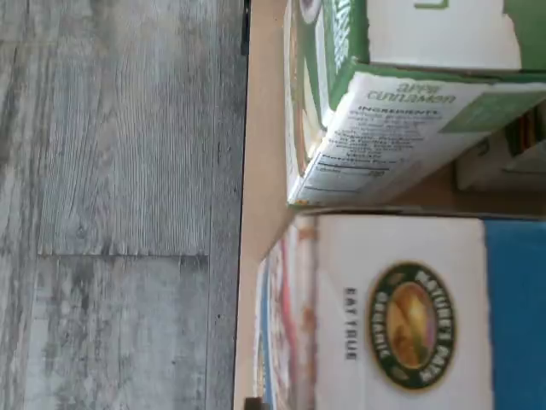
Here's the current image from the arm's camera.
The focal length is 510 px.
the surface at (15, 364) camera range (cm) ... 38.6
the surface at (515, 71) camera range (cm) ... 13.8
the surface at (389, 188) camera range (cm) ... 27.4
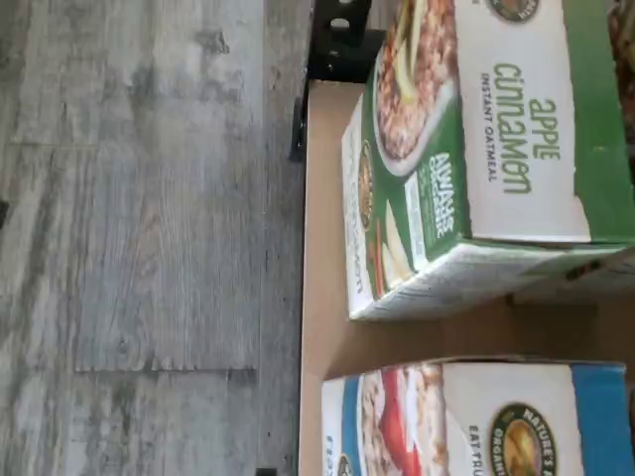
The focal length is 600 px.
the surface at (61, 176) camera range (cm) ... 47.7
the surface at (227, 283) camera range (cm) ... 46.7
the surface at (488, 364) camera range (cm) ... 18.4
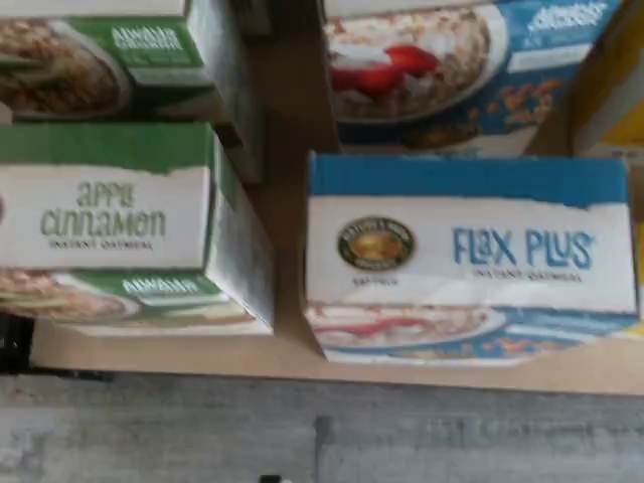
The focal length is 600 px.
the surface at (349, 299) camera range (cm) ... 22.5
the surface at (218, 102) camera range (cm) ... 32.2
the surface at (393, 359) camera range (cm) ... 35.9
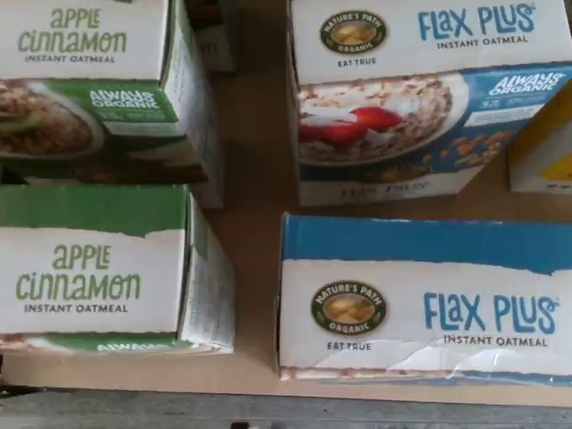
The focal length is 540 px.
the surface at (511, 74) camera range (cm) ... 23.8
the surface at (282, 256) camera range (cm) ... 21.6
the surface at (297, 170) camera range (cm) ... 34.8
